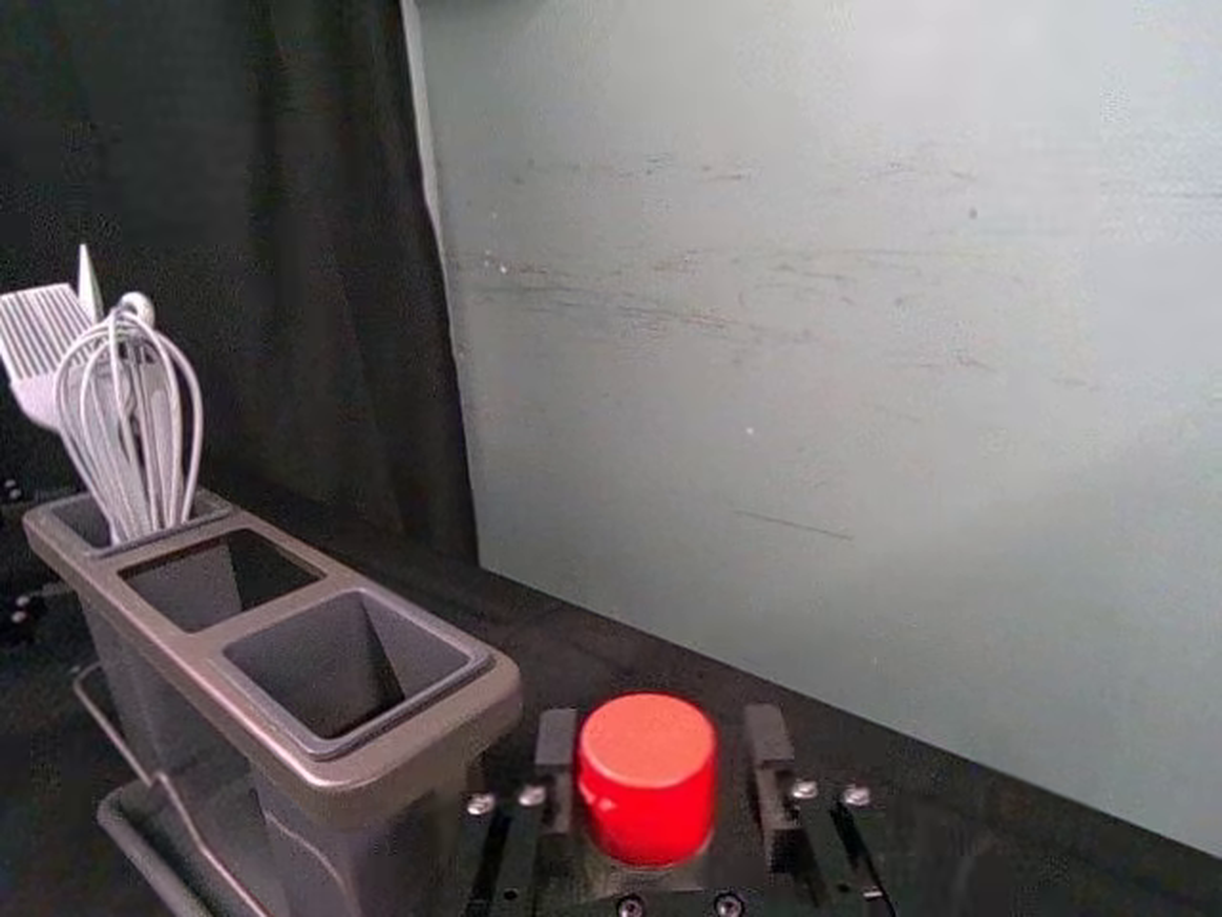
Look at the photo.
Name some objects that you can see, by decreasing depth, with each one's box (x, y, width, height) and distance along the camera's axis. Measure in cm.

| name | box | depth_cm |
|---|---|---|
| black curtain | [0, 0, 475, 556] | 78.6 |
| white whisk | [55, 292, 149, 252] | 26.8 |
| gray utensil holder | [25, 491, 496, 426] | 23.5 |

